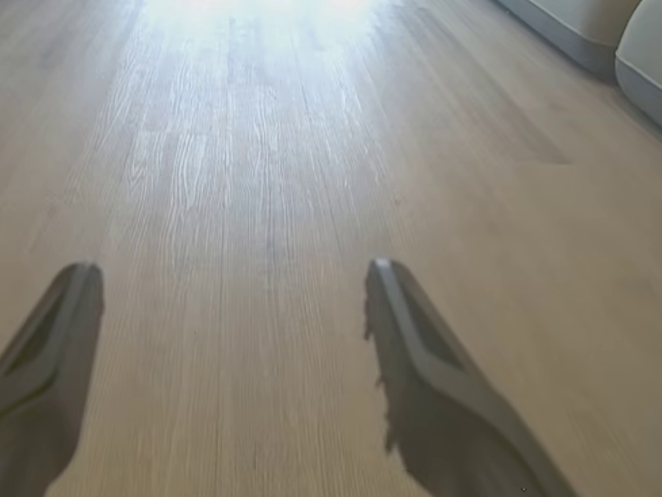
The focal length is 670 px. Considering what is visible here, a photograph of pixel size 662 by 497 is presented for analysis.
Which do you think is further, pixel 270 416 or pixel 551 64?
pixel 551 64

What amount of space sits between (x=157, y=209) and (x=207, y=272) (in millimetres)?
184

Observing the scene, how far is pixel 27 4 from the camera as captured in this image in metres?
1.818

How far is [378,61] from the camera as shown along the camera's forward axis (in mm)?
1789

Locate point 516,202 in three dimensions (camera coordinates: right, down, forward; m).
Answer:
(0.327, -0.084, 1.233)

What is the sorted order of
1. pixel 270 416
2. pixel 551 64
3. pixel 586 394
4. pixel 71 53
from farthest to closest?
pixel 551 64
pixel 71 53
pixel 586 394
pixel 270 416

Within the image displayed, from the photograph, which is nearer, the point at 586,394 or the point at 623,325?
the point at 586,394

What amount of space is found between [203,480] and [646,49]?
1.448 meters

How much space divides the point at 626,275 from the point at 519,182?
0.944 ft

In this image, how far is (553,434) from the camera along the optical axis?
2.597 feet

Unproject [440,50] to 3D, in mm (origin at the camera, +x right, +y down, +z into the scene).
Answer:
(312, -573, 1934)

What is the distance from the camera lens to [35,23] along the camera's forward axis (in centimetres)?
168.7

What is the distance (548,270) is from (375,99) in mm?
669

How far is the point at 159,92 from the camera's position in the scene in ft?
4.678

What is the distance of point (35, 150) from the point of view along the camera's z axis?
44.72 inches

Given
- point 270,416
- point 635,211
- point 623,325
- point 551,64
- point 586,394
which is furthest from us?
point 551,64

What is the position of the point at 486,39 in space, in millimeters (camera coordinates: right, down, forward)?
(477, -648, 2085)

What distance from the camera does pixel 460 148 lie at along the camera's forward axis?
4.562ft

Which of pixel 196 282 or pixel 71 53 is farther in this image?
pixel 71 53

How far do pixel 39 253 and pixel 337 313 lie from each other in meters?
0.426

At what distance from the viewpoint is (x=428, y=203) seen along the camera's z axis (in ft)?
3.899

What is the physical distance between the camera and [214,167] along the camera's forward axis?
1.187 metres

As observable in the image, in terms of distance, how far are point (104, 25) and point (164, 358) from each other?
130.5 centimetres
